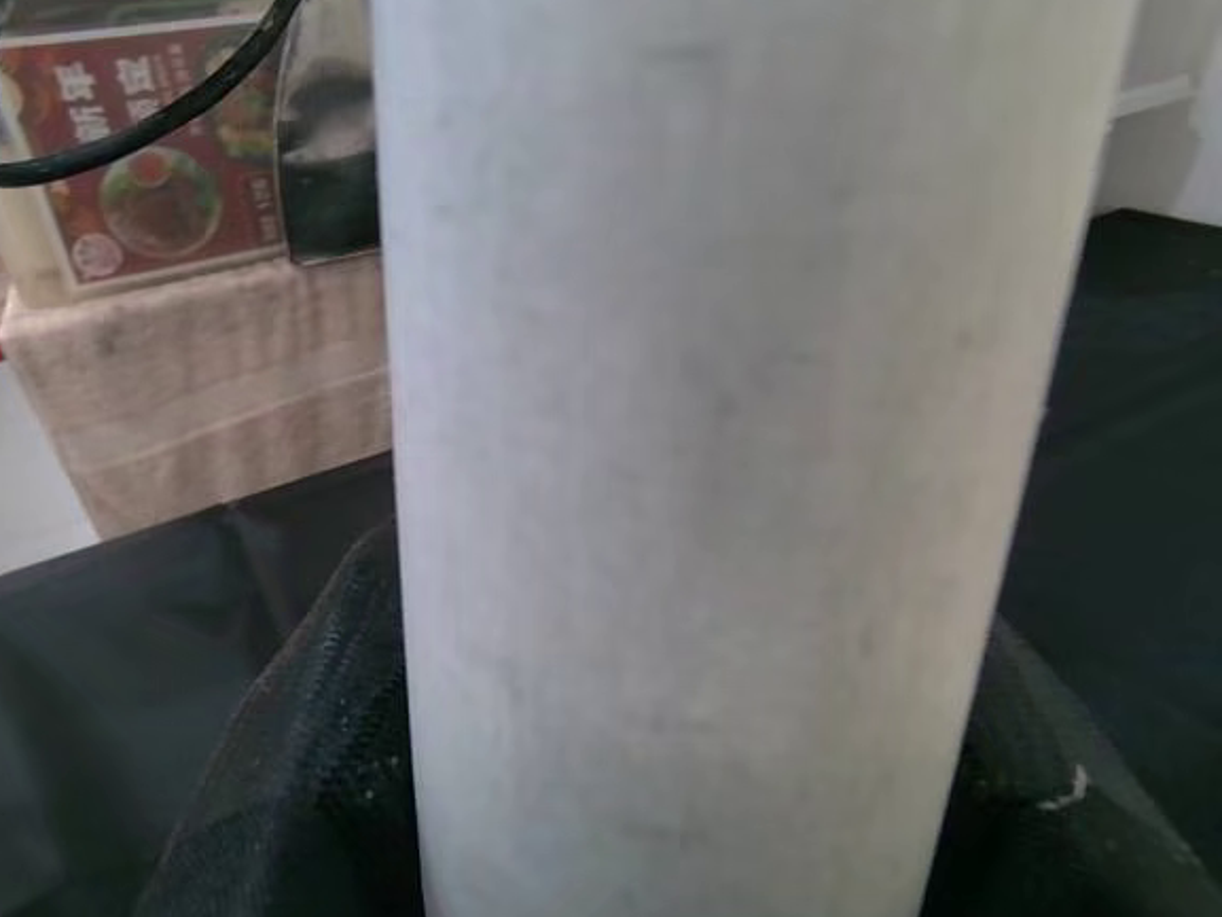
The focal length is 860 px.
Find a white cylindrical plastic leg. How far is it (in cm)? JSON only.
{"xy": [735, 198], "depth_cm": 4.6}
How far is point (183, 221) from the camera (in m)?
0.641
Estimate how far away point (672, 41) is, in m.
0.044
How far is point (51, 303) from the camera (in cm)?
64.4
